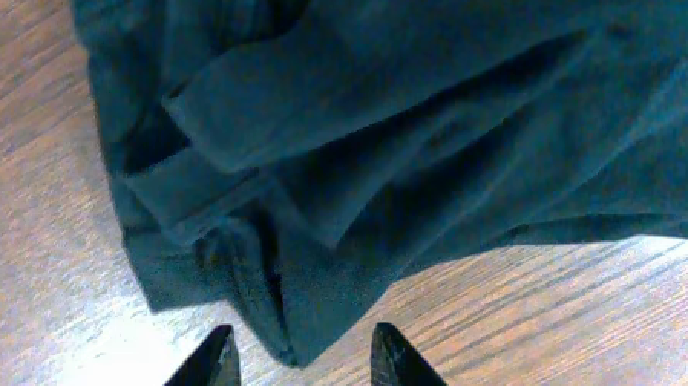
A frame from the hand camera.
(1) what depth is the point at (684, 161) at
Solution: 17.0 cm
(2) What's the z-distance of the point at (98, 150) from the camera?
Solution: 14.9 cm
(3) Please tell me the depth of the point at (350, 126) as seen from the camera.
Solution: 12.5 cm
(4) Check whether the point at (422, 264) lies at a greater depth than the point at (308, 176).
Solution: yes
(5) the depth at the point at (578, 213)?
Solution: 17.2 cm
